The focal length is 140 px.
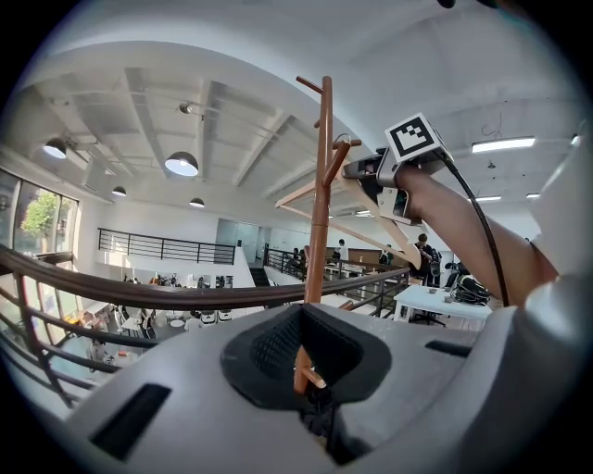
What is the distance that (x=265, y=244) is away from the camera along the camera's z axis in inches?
270.02

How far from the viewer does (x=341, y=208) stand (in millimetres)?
6189

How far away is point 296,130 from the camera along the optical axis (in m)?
2.834

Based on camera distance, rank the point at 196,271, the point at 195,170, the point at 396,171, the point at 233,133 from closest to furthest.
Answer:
the point at 396,171
the point at 195,170
the point at 233,133
the point at 196,271

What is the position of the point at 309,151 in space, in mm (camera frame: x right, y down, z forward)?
(316, -2278, 3434)

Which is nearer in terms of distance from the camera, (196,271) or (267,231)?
(196,271)

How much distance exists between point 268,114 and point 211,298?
11.095ft

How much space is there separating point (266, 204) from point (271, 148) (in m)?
3.271

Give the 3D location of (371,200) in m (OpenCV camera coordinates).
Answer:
(0.144, -0.070, 0.256)

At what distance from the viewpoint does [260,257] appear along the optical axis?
6857mm

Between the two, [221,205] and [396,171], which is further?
[221,205]

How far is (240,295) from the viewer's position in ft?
1.763

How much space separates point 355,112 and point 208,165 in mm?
4827

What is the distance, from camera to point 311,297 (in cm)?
26.1

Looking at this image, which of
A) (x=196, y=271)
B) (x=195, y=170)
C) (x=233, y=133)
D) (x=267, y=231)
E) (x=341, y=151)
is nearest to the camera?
(x=341, y=151)

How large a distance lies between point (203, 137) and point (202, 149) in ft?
1.681

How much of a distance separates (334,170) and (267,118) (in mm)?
3358

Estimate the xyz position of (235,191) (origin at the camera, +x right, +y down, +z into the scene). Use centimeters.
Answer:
(-273.2, -196.2, 570.1)

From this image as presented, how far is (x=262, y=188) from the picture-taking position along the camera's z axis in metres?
5.845

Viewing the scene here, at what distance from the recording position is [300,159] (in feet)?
12.717

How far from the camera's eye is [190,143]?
2865mm

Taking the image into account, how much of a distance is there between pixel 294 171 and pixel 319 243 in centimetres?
482.6

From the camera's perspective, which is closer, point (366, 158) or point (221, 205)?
point (366, 158)
